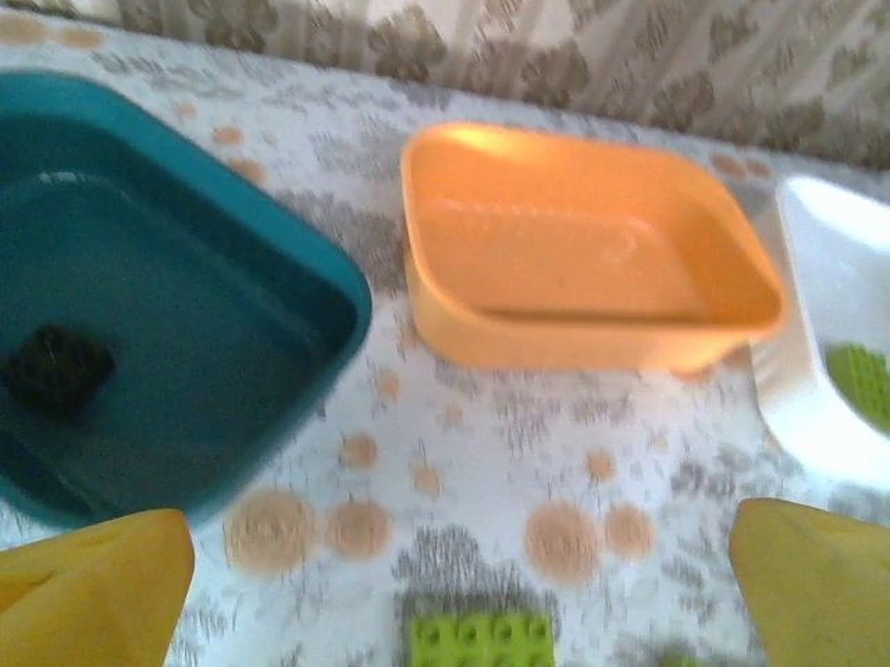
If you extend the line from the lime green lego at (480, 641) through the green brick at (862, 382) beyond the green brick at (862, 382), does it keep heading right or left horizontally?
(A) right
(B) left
A
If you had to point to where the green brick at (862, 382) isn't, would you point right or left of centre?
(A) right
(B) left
B
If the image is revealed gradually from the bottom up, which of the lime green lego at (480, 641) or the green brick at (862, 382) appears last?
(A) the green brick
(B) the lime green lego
A
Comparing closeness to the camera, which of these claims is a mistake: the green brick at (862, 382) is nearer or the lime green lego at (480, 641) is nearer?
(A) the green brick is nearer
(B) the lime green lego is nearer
A
